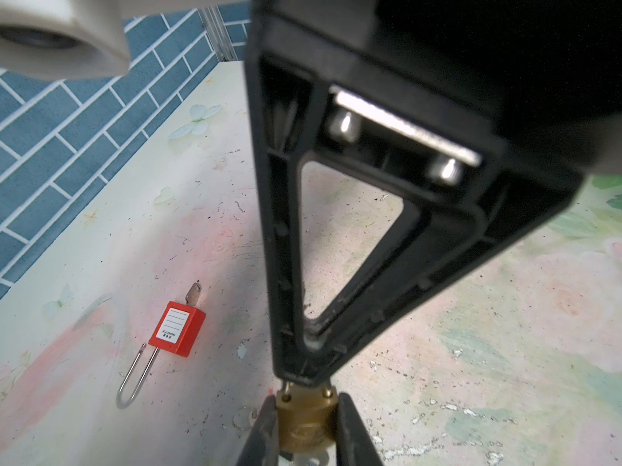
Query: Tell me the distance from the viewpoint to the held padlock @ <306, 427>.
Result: ~8.0 cm
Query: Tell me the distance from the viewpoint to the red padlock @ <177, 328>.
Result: ~26.0 cm
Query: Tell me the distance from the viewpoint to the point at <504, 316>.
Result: ~22.3 cm
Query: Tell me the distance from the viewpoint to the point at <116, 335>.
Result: ~29.6 cm
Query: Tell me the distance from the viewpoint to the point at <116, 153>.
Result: ~51.9 cm
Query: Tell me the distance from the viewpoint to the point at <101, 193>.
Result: ~46.7 cm
